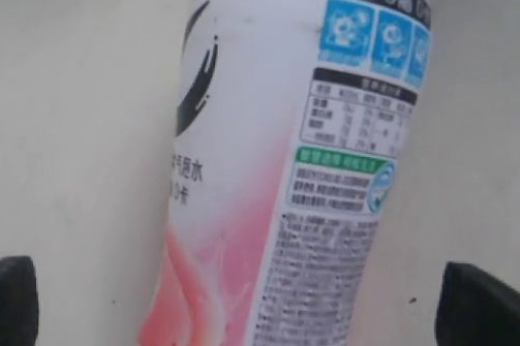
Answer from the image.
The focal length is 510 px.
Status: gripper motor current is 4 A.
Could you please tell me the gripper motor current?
It is 4 A.

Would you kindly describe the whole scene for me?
A white and pink bottle with a printed label lies on a plain, light grey surface. Dark gripper tips are visible at the left and right edges of the view.

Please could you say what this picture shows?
It shows a close view of a pink and white labelled drink bottle on a pale surface, between two dark gripper tips.

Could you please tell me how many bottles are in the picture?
There is one bottle in the picture.

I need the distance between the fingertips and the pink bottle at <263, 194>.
Measured at the fingertips, my distance to the pink bottle at <263, 194> is 2.4 centimetres.

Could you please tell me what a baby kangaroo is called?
A joey.

